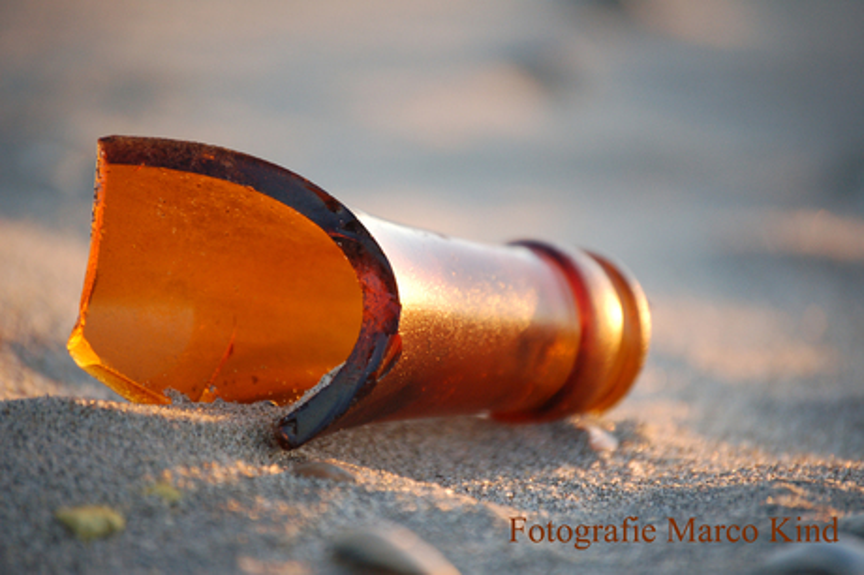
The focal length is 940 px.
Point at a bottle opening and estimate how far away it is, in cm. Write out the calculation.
Location: (211, 290)
Edge pixels: (91, 256), (357, 335)
Size in the image = √((357 − 91)² + (335 − 256)²) = 277 px
Physical size ≈ 3.7 cm
Distance from the camera = focal length × physical size ÷ size in the image = 940 × 3.7 ÷ 277 = 12.6 cm
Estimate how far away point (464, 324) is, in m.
0.120
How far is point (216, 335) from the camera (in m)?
0.130
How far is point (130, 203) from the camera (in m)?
0.114
